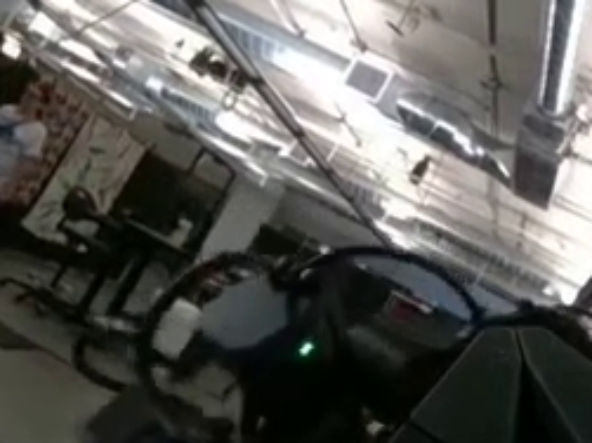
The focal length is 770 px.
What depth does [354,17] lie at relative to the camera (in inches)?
195.31

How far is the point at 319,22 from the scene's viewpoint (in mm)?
5336

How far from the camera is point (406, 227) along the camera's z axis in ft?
18.28

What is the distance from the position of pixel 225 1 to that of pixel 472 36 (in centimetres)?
216.1

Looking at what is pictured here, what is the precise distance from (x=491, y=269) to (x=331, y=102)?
1691 millimetres

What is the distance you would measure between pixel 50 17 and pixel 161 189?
1.44m

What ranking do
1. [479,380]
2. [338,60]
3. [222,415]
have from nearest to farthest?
[479,380] < [222,415] < [338,60]

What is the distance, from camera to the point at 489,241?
535.9 cm

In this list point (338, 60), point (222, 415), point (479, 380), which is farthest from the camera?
point (338, 60)

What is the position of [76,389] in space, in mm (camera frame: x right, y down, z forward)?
(-1236, 982, 4749)

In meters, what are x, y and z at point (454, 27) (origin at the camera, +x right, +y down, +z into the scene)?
(0.919, -1.133, 4.369)

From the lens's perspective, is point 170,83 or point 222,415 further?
point 170,83

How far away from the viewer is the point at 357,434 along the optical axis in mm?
424

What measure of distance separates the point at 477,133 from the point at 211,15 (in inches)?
80.25

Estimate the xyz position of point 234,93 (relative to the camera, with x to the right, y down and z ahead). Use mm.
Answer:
(-420, -942, 5830)

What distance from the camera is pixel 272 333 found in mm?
402

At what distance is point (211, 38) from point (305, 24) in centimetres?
73.4

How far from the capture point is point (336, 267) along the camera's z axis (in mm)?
437

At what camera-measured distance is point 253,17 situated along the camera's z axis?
567.9 cm

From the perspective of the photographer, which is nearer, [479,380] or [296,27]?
[479,380]

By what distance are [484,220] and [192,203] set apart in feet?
6.94

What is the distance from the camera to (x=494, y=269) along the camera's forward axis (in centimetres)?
531.9

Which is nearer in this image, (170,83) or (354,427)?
(354,427)
